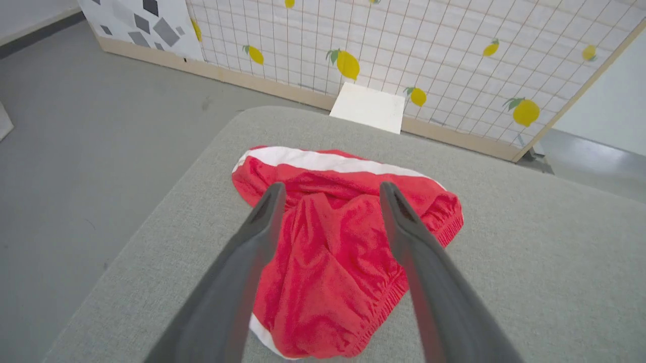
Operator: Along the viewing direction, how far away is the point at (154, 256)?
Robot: 10.2 in
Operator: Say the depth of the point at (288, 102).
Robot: 39.4 in
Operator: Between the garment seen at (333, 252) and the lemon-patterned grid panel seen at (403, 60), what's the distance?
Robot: 29.0 in
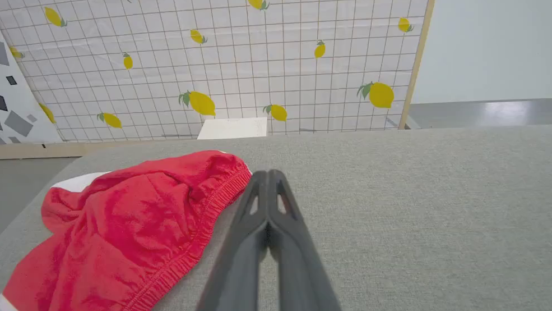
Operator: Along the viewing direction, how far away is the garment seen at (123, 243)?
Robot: 8.4 in
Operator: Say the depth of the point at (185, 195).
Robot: 9.8 in
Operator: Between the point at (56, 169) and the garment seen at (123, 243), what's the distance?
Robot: 42.3 in
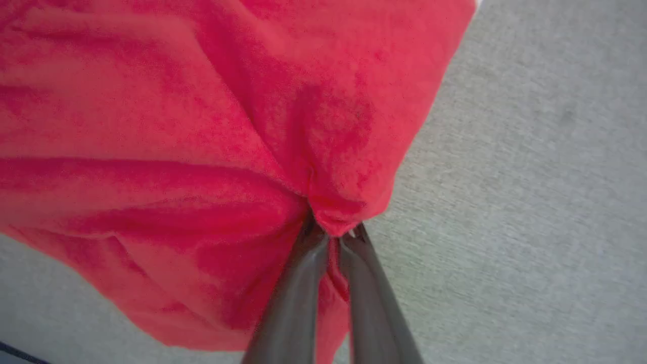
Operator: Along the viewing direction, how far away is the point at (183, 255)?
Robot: 3.8 in
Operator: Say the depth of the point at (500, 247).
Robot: 4.4 in
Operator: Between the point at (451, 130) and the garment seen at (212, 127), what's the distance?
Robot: 3.8 in
